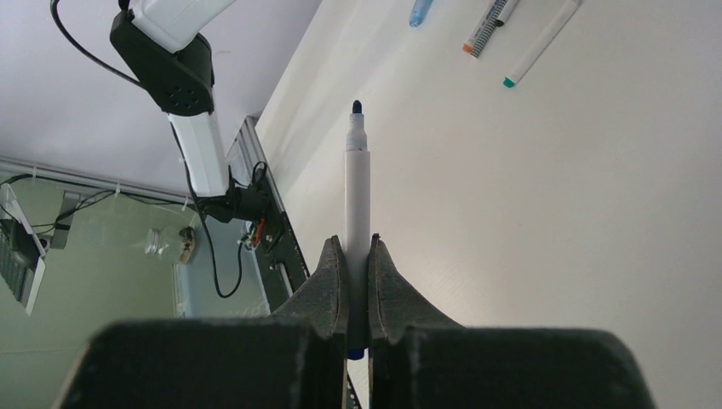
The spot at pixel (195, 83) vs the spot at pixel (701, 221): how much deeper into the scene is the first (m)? From the viewpoint, the spot at pixel (195, 83) is farther than the spot at pixel (701, 221) by approximately 0.161 m.
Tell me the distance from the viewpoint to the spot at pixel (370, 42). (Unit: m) As far as I can tell, the spot at pixel (370, 42) is 0.591 m from the camera.
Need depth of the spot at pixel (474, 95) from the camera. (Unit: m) The photo places the spot at pixel (474, 95) at a depth of 0.417 m.
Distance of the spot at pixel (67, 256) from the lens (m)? The spot at pixel (67, 256) is at a depth of 0.991 m.
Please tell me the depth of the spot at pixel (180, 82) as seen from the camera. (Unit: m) The camera sees the spot at pixel (180, 82) at a depth of 0.406 m.
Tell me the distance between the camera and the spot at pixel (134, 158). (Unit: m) The spot at pixel (134, 158) has a depth from the camera of 0.891 m.
